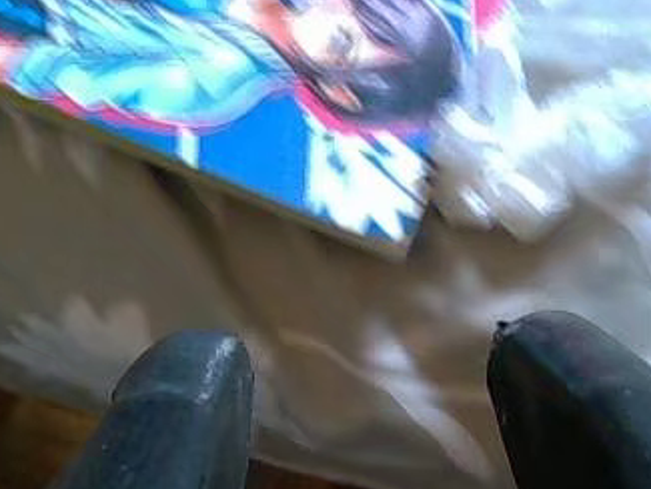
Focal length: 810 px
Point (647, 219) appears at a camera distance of 25 centimeters.
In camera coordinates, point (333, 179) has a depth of 23 centimeters.
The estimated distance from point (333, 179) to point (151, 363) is 16 centimeters.
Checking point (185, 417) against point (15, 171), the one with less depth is point (185, 417).
